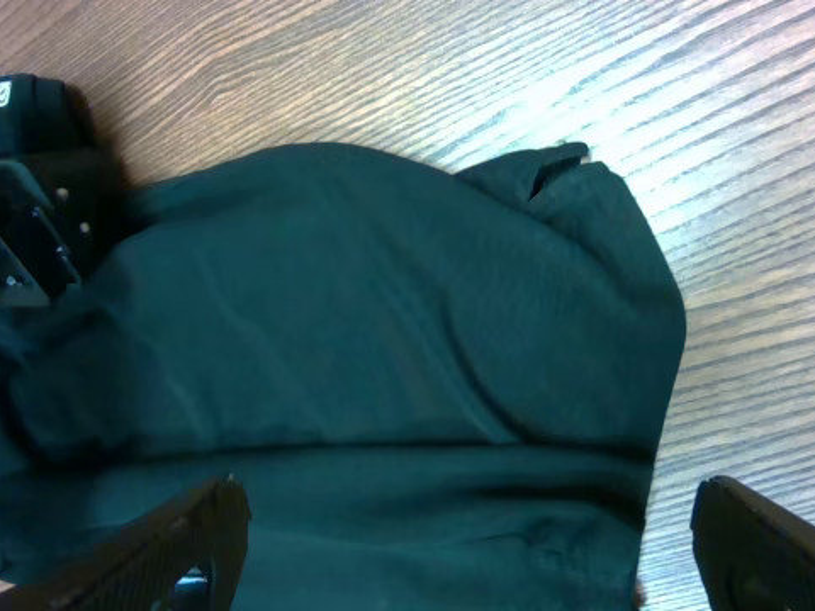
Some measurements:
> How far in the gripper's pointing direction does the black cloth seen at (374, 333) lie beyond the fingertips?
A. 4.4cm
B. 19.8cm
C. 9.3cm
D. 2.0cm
B. 19.8cm
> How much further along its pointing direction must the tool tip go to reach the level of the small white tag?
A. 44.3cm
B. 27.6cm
B. 27.6cm
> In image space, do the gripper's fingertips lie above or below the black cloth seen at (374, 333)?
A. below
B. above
A. below
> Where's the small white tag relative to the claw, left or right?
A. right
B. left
B. left
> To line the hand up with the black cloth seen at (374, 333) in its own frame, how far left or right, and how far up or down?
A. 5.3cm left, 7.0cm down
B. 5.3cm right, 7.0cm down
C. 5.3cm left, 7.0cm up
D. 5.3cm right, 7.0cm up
A. 5.3cm left, 7.0cm down
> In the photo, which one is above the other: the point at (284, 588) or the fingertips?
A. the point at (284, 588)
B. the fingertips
B. the fingertips
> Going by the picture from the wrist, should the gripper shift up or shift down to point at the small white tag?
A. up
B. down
A. up
